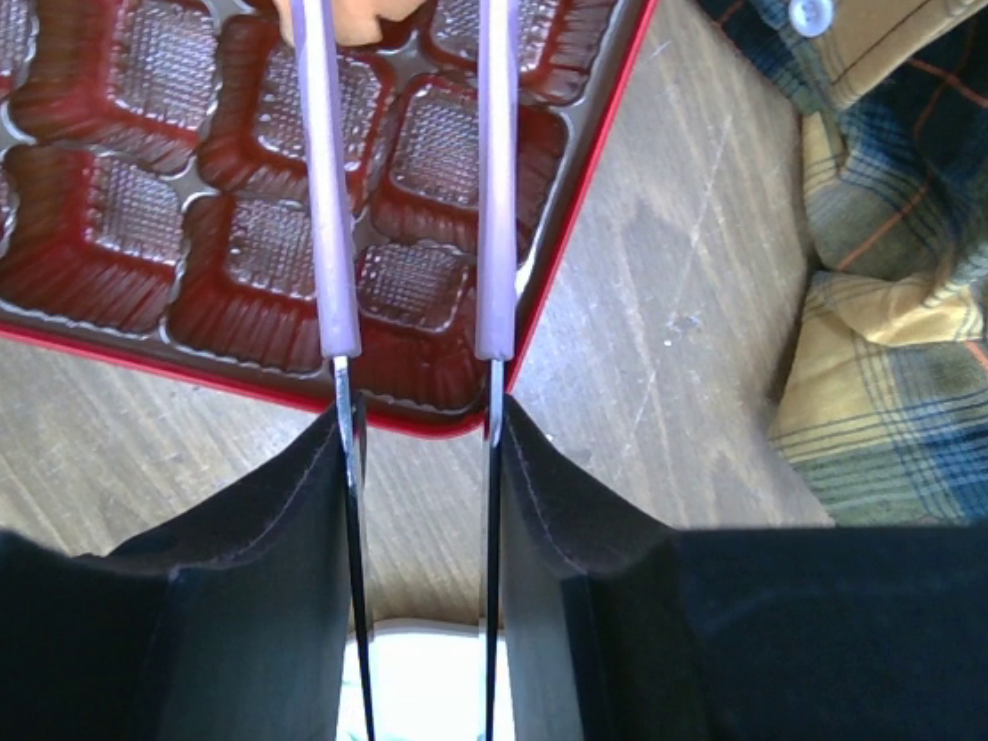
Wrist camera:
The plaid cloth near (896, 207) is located 17 cm from the end effector's fingertips.
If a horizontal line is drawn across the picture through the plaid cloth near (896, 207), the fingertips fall below it.
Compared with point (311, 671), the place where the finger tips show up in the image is higher.
